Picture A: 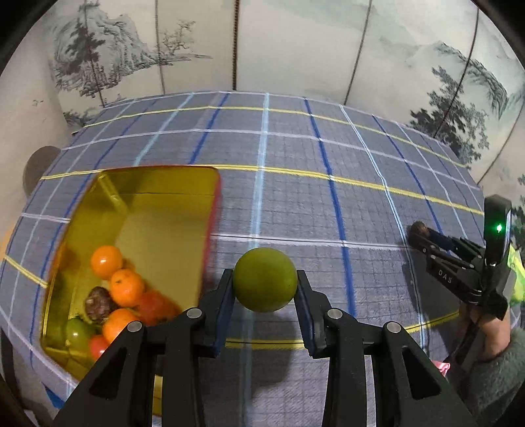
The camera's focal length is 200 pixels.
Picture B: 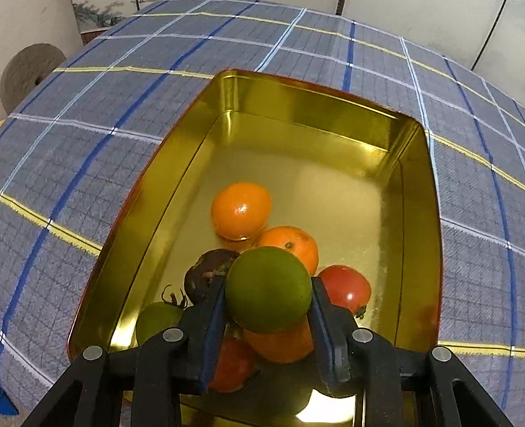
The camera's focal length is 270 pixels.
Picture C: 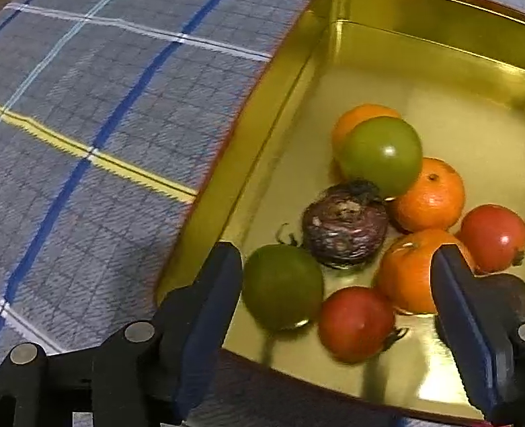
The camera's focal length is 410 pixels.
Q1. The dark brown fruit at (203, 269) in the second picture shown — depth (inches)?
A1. 5.6 in

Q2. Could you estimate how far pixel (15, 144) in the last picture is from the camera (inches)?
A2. 9.8 in

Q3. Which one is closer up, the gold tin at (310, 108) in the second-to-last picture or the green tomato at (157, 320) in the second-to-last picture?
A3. the green tomato

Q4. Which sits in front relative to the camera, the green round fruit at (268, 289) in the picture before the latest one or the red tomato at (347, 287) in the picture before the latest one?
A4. the green round fruit

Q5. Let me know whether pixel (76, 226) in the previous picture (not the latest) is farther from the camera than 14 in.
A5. no

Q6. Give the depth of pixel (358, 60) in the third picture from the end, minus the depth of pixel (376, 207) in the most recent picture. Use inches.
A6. 14.9 in

